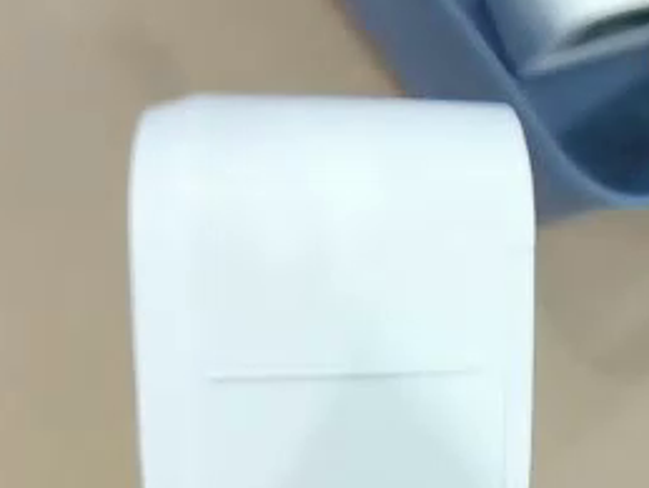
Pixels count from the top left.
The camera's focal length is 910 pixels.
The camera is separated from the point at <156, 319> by 10.2 centimeters.
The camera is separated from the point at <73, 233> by 36.1 centimeters.
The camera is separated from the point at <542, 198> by 34.5 centimeters.
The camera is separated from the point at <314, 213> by 10.4 centimeters.
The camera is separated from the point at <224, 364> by 10.3 centimeters.
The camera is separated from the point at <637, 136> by 40.2 centimeters.
